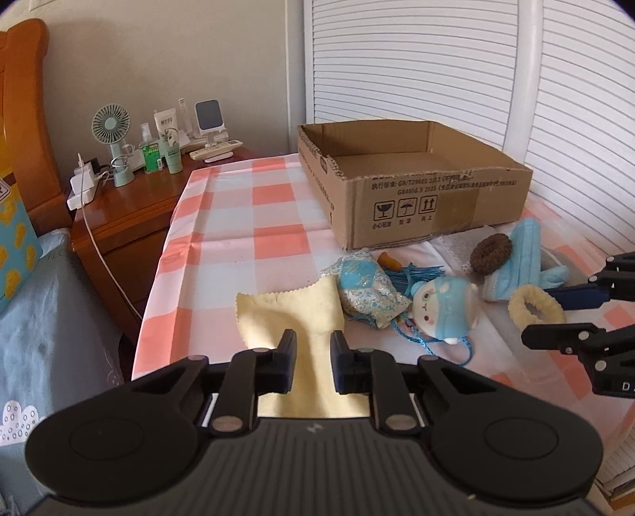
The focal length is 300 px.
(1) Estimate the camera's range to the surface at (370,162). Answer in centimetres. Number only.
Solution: 45.0
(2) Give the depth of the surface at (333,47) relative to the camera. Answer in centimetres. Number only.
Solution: 75.3
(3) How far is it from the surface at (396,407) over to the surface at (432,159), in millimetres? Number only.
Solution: 495
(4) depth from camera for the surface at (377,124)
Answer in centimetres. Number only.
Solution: 45.4
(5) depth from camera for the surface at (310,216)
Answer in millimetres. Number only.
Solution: 346
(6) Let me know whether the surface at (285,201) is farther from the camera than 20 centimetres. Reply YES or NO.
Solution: YES
